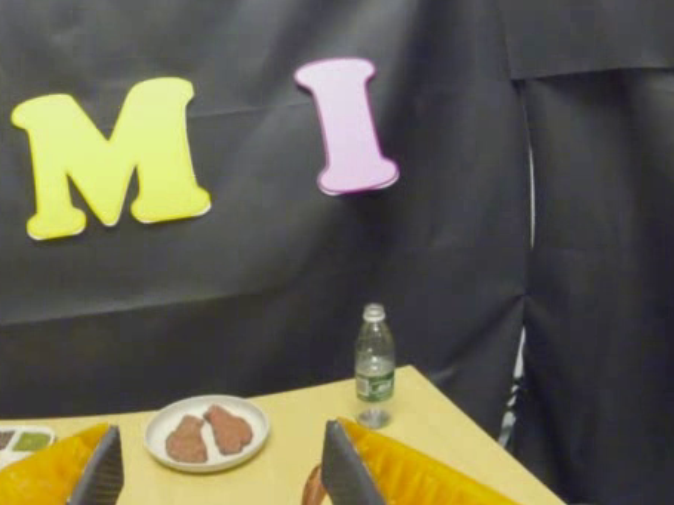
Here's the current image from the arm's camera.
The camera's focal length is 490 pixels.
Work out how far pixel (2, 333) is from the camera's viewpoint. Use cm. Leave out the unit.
75.6

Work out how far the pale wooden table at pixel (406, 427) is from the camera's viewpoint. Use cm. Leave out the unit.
72.3

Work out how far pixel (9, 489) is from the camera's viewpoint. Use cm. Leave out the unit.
8.1

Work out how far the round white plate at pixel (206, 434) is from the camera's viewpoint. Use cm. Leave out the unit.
71.4

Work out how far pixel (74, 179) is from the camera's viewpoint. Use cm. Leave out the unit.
79.5

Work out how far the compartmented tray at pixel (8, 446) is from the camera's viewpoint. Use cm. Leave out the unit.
60.7

